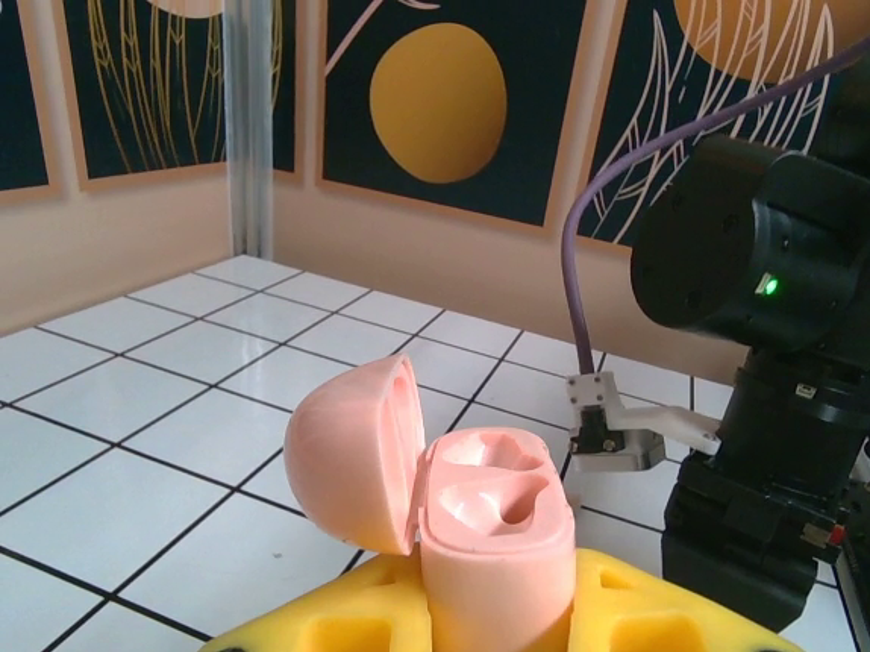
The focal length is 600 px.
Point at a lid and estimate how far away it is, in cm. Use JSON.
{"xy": [355, 432], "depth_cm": 7.2}
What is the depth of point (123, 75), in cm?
61.6
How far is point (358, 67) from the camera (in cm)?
73.1
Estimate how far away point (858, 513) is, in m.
0.465
